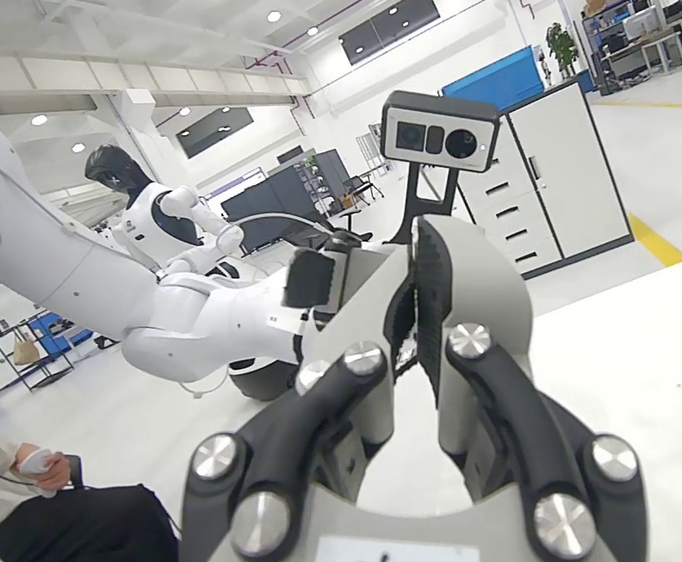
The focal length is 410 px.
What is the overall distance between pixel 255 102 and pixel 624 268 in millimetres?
5834

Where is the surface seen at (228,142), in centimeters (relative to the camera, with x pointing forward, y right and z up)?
(627.0, -162.7, 207.9)

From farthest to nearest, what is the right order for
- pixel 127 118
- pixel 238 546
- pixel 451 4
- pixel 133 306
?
pixel 451 4
pixel 127 118
pixel 133 306
pixel 238 546

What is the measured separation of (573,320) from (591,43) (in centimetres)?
605.6

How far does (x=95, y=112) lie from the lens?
16.059 feet

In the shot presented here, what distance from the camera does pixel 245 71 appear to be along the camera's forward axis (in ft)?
20.353

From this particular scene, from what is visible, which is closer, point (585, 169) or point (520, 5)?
point (585, 169)

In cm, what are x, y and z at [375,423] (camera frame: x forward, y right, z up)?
(8.8, 0.8, -2.9)

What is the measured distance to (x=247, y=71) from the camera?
20.358 feet

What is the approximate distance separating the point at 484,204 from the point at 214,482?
7.224 feet

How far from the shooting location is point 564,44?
16.289 feet

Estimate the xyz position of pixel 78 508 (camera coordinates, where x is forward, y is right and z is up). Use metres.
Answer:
(1.127, -0.650, -0.566)

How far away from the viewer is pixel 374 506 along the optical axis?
0.436 m

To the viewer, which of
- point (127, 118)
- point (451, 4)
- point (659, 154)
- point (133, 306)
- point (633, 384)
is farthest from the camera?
point (451, 4)

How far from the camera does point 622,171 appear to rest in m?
2.774

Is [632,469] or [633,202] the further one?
[633,202]

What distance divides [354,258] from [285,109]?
6.562 meters

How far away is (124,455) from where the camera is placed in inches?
118.89

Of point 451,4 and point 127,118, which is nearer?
point 127,118

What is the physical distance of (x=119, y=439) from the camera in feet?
11.030

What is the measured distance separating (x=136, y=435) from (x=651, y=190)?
3931 mm

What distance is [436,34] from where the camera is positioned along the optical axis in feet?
18.522
